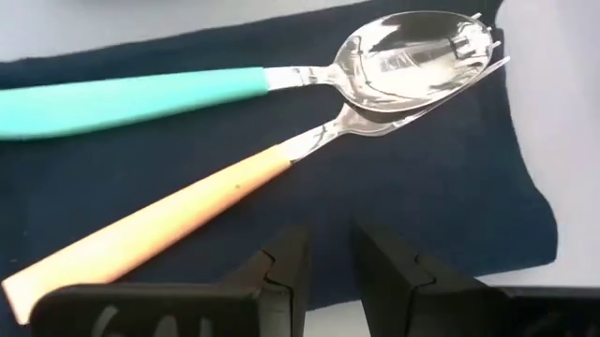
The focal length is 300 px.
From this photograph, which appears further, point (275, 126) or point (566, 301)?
point (275, 126)

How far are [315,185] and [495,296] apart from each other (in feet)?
0.286

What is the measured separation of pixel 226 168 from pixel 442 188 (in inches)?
3.41

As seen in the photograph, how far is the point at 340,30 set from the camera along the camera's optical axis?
130 millimetres

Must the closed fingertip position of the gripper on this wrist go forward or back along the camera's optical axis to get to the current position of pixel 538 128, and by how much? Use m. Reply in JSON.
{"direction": "forward", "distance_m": 0.026}

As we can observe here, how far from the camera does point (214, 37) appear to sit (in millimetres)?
130

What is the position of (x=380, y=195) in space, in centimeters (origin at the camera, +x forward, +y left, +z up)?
(12.2, -3.2, -1.0)

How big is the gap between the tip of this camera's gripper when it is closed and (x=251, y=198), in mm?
33

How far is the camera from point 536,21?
140mm

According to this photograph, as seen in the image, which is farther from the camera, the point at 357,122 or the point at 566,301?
the point at 357,122

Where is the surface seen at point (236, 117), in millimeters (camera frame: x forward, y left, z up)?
(124, 26, 21)

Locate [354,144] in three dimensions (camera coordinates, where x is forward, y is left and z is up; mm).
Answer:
(125, -22, 10)

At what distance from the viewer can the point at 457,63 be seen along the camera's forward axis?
0.127 meters

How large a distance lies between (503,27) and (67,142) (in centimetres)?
19.6

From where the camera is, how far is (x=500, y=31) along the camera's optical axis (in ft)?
0.453

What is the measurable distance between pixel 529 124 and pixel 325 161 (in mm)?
94

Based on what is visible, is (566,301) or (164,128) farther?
(164,128)

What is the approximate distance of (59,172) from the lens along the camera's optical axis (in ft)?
0.392

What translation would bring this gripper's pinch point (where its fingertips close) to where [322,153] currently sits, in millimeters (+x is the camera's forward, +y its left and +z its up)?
(15, 2, 25)

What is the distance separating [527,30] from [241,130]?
139mm

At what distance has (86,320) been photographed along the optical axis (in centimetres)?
3.6

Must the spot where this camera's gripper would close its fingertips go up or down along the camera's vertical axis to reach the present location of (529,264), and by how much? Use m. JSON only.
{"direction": "down", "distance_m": 0.020}

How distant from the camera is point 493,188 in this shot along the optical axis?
0.125 metres

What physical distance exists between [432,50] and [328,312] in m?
0.117

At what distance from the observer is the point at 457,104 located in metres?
0.128
